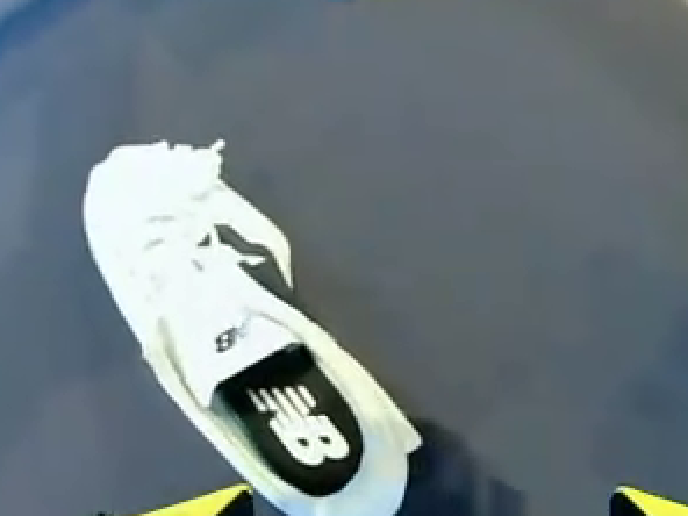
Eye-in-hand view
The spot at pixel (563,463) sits 10.7 inches from the camera.
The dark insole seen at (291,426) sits 10.2 inches from the camera.
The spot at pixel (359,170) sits 13.8 inches from the camera.
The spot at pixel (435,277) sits 12.6 inches from the camera.
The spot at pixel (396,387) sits 11.7 inches from the camera.
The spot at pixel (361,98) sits 14.6 inches from the camera.
